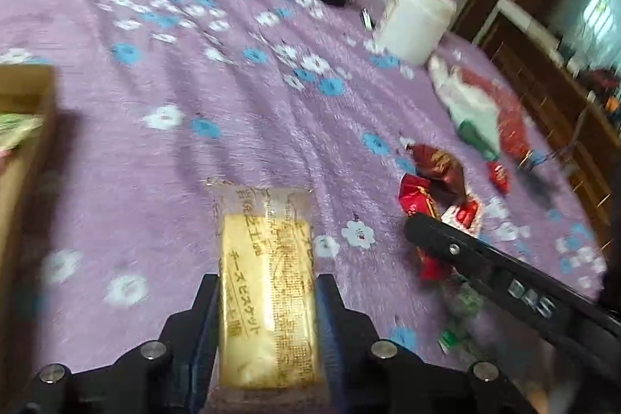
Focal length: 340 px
Which side edge of the image is the purple flowered cloth seen at x=188, y=77 close to, left or right? Left
From the middle of the image, which direction, left or right, should a sideways sweep go so that it reaches the border having never met the purple flowered cloth seen at x=188, y=77? Right
